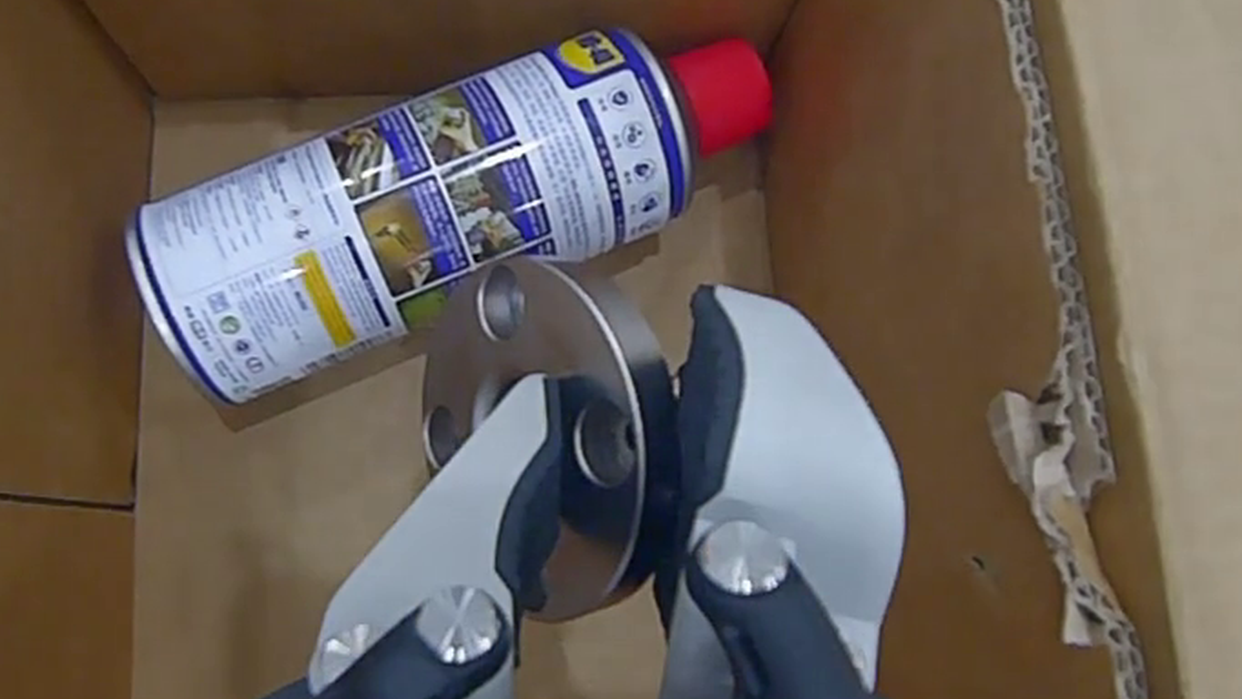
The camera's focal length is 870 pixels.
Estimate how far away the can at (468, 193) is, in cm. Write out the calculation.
Real size ≈ 19.5 cm
Edges: (151, 321), (765, 75)
Size in pixels = √((765 - 151)² + (321 - 75)²) = 661 px
Distance = focal length × real size / size in pixels = 870 × 19.5 / 661 = 25.7 cm
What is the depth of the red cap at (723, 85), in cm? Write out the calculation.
Real size ≈ 3.2 cm
Edges: (709, 44), (742, 141)
Size in pixels = √((742 - 709)² + (141 - 44)²) = 102 px
Distance = focal length × real size / size in pixels = 870 × 3.2 / 102 = 27.3 cm
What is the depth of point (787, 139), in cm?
28.0
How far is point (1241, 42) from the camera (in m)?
0.14
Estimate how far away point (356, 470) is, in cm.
29.1
